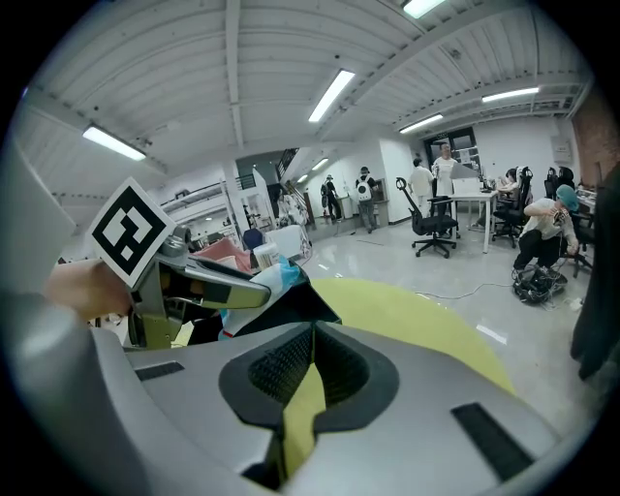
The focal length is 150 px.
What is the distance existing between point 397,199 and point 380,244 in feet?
6.85

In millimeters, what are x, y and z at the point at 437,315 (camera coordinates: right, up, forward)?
(228, -118, 209)

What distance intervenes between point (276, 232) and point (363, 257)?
1654mm

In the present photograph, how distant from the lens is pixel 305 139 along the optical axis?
3442 millimetres

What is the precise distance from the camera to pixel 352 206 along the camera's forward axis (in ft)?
16.83

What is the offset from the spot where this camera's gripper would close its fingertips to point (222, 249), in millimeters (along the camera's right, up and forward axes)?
(-923, 68, 1259)

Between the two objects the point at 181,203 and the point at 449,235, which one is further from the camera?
the point at 181,203

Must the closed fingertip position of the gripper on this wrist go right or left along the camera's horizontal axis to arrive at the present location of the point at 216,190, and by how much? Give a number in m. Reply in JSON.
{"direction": "left", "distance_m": 2.094}

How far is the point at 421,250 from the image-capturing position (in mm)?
1803

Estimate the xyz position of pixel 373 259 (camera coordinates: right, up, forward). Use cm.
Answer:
(96.2, -13.2, 224.5)

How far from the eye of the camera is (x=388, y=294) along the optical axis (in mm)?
313

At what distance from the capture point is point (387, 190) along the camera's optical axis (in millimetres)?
3678

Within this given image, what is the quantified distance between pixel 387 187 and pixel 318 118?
255.0 centimetres

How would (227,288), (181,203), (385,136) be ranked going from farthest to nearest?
1. (385,136)
2. (181,203)
3. (227,288)

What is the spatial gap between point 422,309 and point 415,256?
2.11 metres

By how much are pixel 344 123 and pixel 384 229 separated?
3.04 metres

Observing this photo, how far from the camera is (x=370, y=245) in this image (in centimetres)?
283.2

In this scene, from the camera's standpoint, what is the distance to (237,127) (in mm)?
2063

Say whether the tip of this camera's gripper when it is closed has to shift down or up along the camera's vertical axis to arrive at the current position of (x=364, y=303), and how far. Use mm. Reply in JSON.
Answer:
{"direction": "down", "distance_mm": 69}

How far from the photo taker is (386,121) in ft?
10.25

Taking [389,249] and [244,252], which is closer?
[244,252]

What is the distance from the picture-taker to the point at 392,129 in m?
3.40

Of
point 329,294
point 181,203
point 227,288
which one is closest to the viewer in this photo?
point 227,288

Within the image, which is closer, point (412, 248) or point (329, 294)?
point (329, 294)

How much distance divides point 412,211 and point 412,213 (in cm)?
2.9

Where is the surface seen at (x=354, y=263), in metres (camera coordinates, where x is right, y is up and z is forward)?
(0.648, -0.208, 2.273)

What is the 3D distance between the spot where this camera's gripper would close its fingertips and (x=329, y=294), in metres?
0.30
